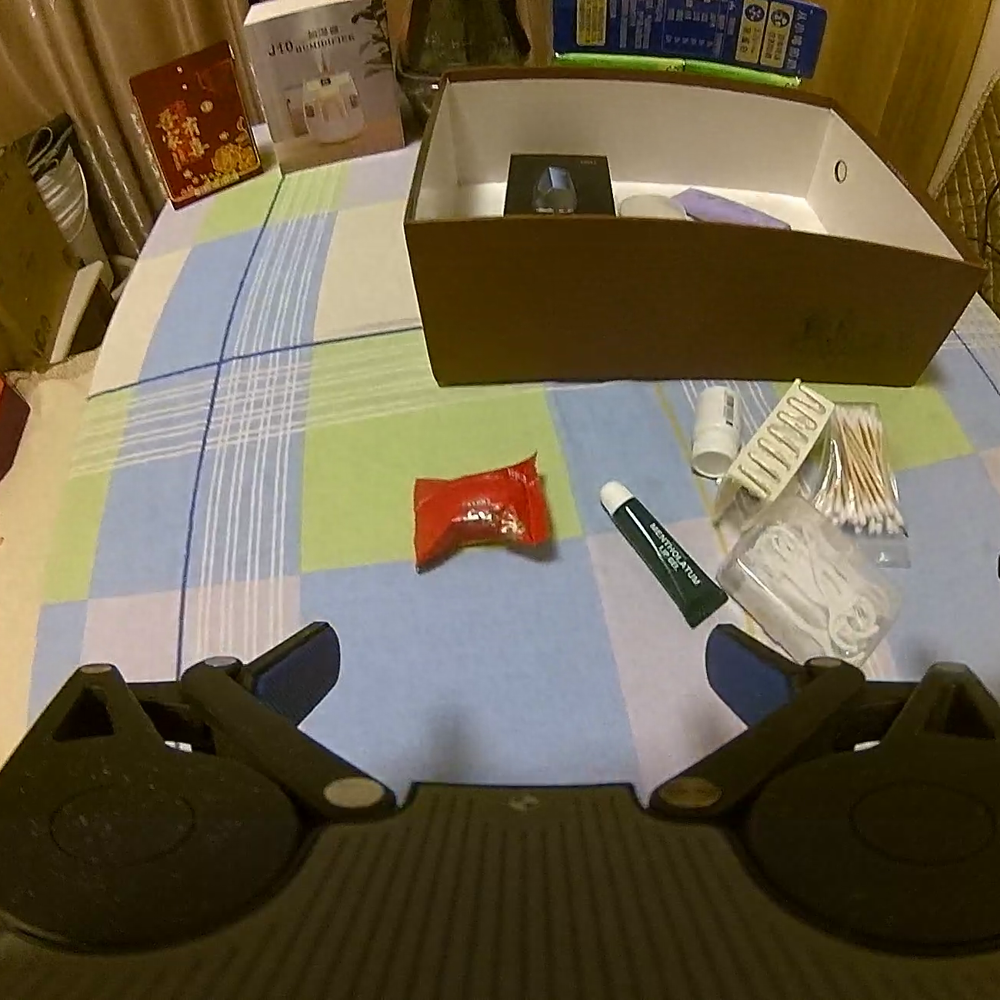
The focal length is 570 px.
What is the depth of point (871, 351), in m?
0.31
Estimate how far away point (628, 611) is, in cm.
26.7
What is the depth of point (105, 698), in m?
0.07
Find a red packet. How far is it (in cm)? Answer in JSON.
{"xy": [480, 519], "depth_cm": 26.6}
